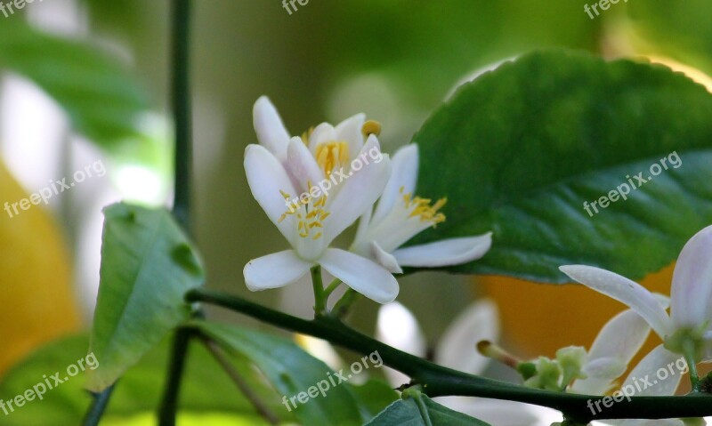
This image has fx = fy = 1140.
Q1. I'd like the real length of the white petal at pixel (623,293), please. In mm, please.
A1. 22 mm

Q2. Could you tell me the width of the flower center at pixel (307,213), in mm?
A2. 11 mm

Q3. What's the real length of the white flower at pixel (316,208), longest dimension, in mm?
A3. 38 mm

